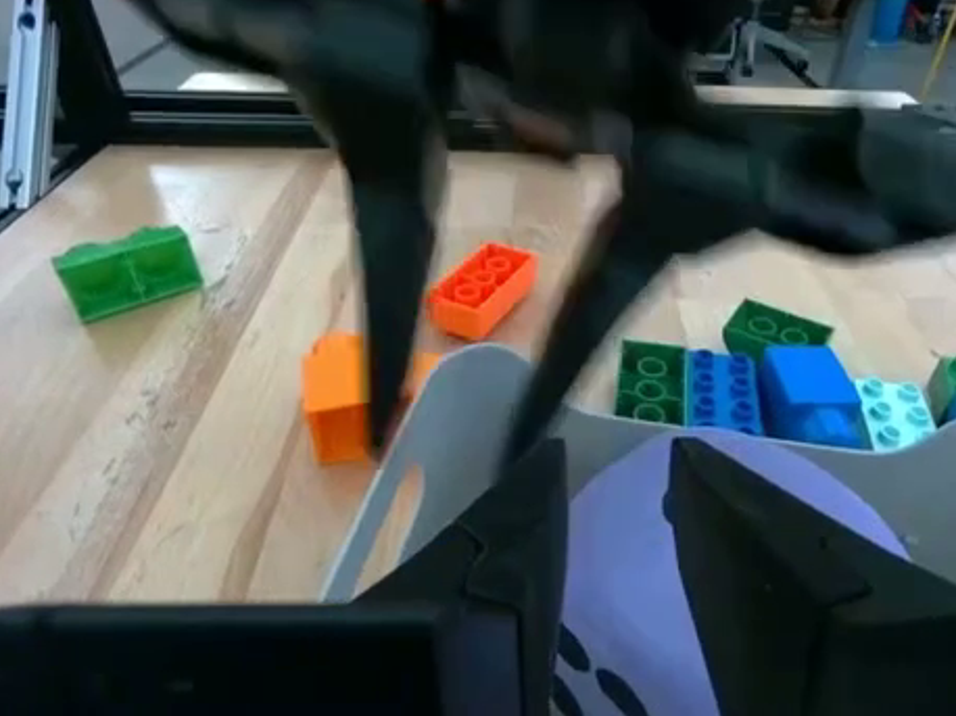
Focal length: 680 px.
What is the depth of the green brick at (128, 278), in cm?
35.5
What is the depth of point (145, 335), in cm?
34.7
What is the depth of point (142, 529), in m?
0.255
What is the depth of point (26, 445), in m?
0.285
